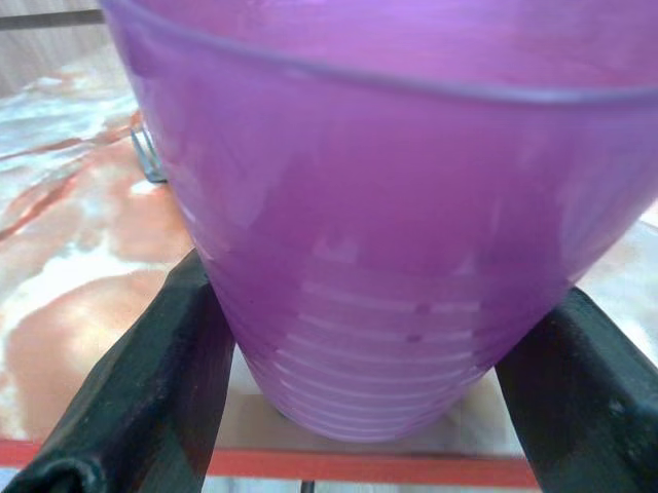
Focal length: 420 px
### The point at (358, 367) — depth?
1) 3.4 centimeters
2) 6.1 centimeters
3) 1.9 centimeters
2) 6.1 centimeters

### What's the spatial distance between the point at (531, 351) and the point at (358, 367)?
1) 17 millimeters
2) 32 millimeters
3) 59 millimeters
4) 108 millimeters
2) 32 millimeters

